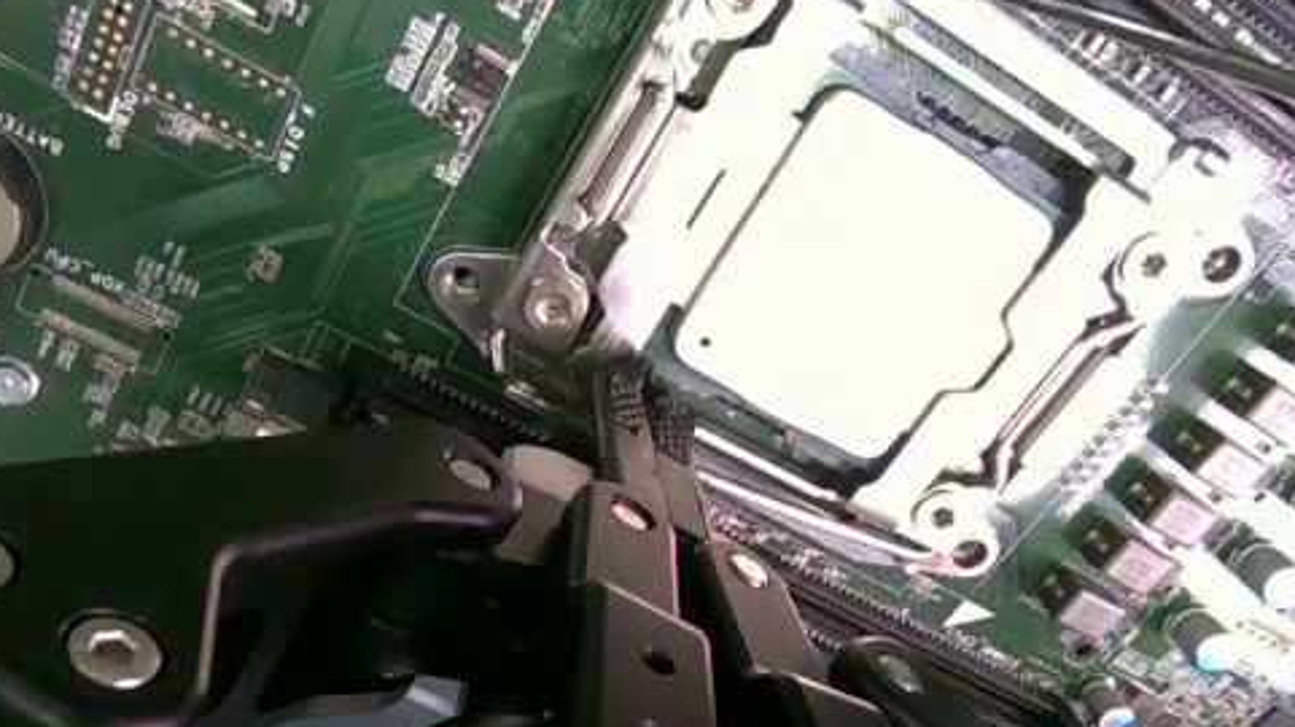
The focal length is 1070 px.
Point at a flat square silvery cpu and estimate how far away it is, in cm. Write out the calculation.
Position in the image: (884, 262)
Edges: (784, 419), (958, 153)
Apparent size = sqrt((958 - 784)^2 + (419 - 153)^2) = 318 px
True size ≈ 4.2 cm
Depth = focal length * true size / apparent size = 1070 * 4.2 / 318 = 14.1 cm
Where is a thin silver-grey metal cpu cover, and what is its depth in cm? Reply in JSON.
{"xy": [601, 197], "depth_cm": 14.1}
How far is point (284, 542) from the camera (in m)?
0.09
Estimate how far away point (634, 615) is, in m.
0.10
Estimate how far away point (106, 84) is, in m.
0.14
